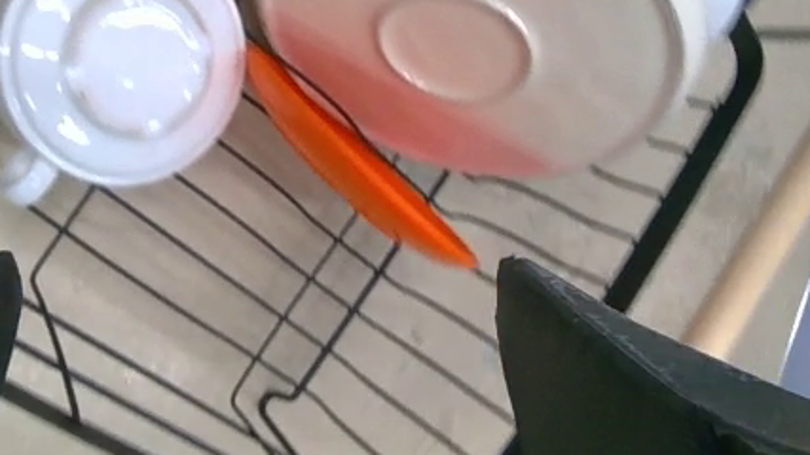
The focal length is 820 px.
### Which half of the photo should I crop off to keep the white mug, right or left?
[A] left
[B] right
B

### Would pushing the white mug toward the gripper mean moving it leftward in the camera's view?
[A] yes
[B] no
B

